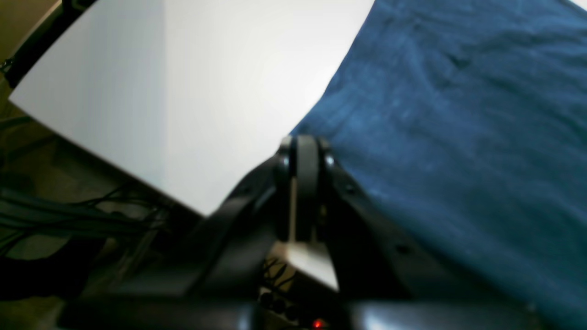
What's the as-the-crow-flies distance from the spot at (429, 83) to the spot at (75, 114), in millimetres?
268mm
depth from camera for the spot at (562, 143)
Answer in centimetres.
16.1cm
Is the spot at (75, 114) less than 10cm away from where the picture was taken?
nope
